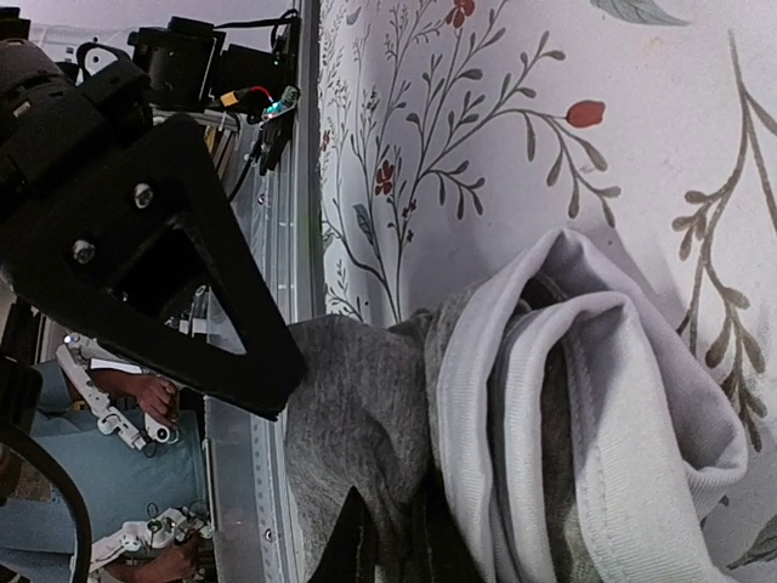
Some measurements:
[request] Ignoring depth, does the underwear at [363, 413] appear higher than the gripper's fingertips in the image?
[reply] yes
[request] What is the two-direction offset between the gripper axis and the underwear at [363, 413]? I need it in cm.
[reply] left 0.8 cm and up 2.1 cm
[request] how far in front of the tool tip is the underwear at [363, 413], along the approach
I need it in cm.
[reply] 1.0 cm
